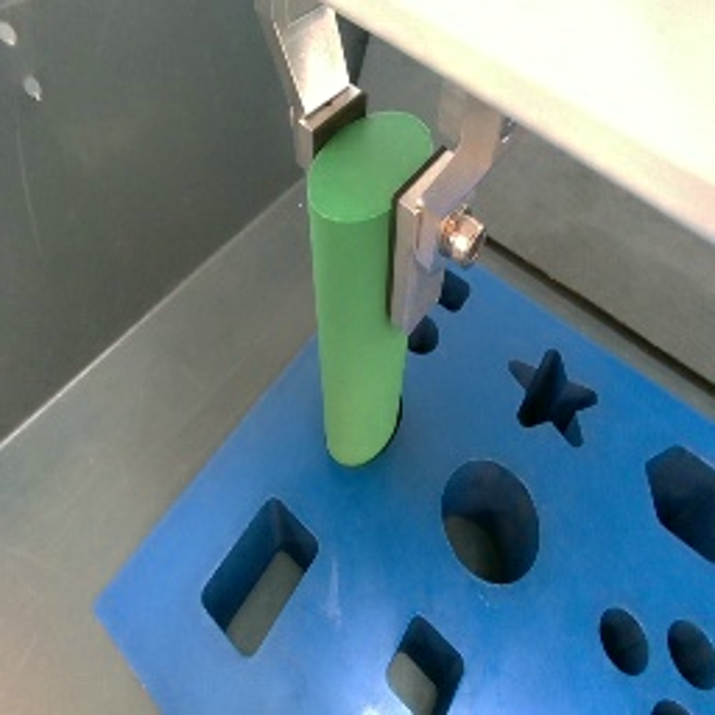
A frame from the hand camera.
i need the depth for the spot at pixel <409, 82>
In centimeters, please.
37.0 cm.

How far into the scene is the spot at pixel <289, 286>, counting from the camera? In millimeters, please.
It's roughly 322 mm from the lens.

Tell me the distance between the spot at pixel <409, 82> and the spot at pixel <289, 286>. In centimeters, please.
Roughly 17.4 cm.

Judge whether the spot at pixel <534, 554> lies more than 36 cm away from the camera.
no

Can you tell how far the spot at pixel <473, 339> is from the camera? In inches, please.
Estimated at 9.4 in.

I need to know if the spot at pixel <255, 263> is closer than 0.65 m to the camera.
yes

